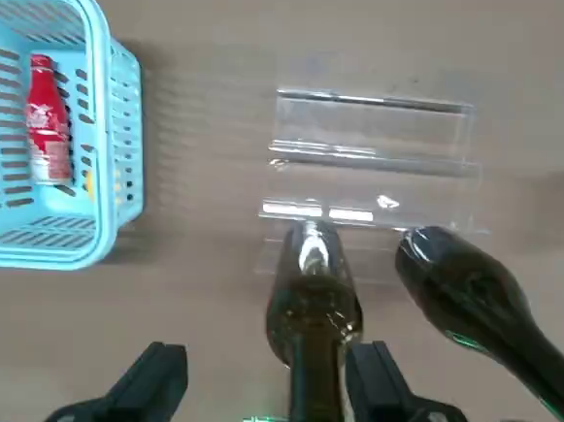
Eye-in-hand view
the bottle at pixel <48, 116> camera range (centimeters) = 54
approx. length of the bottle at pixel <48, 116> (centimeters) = 19
